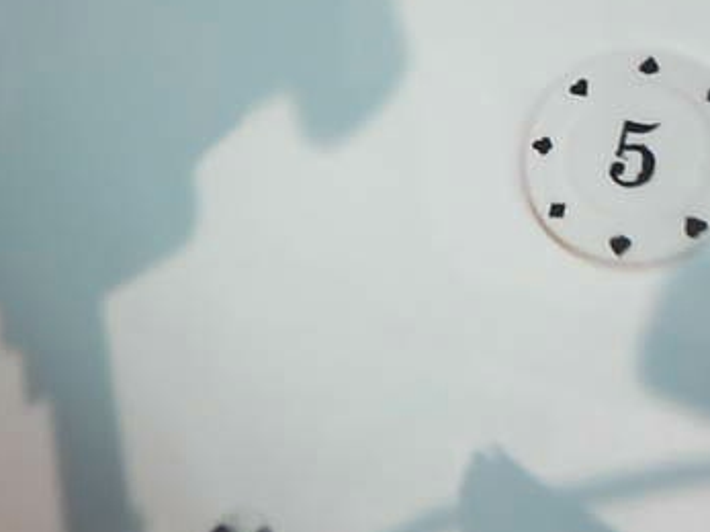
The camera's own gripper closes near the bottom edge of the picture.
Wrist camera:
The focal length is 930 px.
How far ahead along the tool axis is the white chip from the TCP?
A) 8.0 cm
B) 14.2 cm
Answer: A) 8.0 cm
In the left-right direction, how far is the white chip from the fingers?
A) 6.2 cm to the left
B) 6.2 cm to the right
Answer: B) 6.2 cm to the right
